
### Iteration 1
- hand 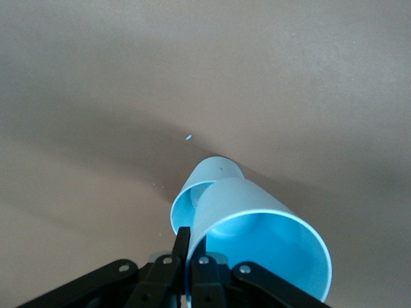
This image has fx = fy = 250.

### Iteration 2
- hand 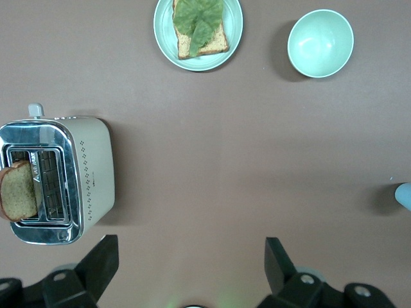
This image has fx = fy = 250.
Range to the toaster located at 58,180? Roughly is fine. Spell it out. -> fifty-two centimetres
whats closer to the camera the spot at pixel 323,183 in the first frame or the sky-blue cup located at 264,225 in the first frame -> the sky-blue cup located at 264,225 in the first frame
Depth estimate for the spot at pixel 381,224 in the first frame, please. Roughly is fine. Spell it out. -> twenty-nine centimetres
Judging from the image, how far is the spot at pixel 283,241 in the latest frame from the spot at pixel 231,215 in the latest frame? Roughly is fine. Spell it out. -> sixteen centimetres
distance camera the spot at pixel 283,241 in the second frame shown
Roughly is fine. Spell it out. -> sixty-six centimetres
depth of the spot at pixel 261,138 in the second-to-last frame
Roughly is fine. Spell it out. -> twenty-six centimetres
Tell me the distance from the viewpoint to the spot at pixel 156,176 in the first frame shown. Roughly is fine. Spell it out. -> twenty-nine centimetres
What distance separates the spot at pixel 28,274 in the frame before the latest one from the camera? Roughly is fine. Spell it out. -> thirty-six centimetres
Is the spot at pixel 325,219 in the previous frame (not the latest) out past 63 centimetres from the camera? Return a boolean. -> false
